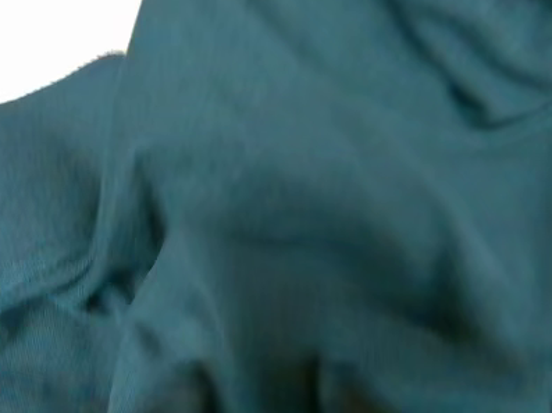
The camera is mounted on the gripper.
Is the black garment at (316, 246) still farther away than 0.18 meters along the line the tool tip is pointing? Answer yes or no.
No

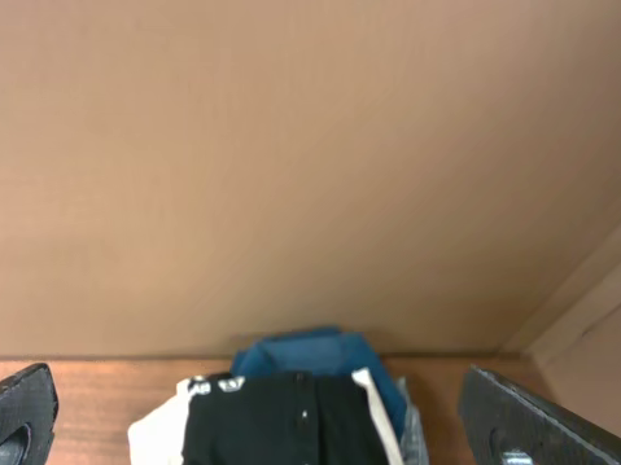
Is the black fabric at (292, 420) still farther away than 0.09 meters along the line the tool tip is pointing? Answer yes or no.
Yes

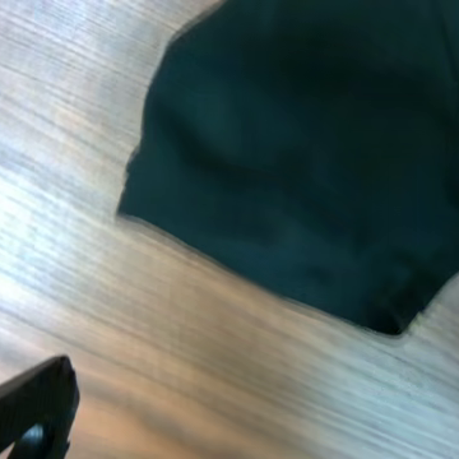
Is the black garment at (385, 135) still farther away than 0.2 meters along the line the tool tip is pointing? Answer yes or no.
No

